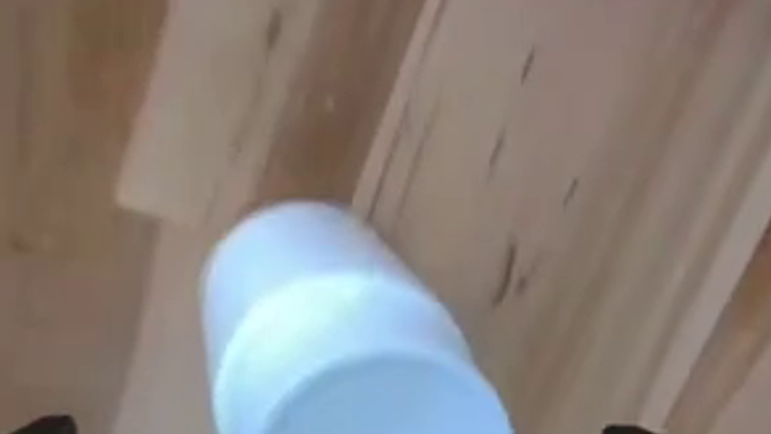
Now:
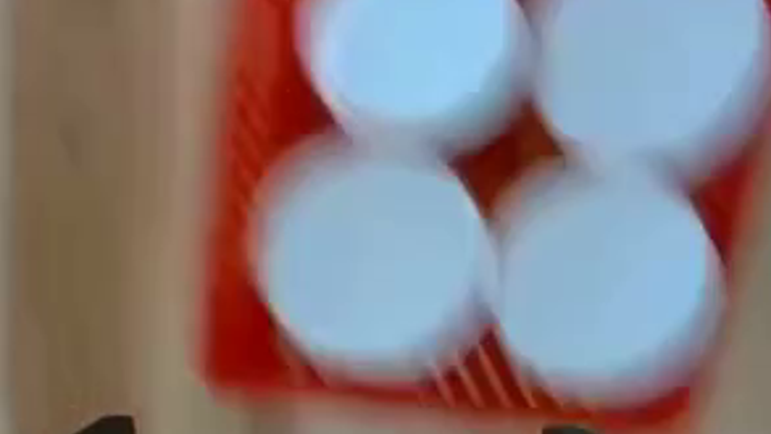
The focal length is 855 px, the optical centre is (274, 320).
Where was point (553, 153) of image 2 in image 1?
out of view
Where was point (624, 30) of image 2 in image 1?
out of view
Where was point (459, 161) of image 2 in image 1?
out of view
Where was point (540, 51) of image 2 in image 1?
out of view
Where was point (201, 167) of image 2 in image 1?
out of view
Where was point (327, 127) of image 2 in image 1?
out of view
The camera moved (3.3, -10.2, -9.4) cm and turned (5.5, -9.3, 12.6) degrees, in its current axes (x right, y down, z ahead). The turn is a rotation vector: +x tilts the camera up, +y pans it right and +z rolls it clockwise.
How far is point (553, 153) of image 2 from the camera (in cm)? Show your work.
In image 1: out of view, so can't triangulate
Estimated depth: about 16.4 cm
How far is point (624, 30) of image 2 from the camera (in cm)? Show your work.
In image 1: out of view, so can't triangulate
Estimated depth: about 15.7 cm
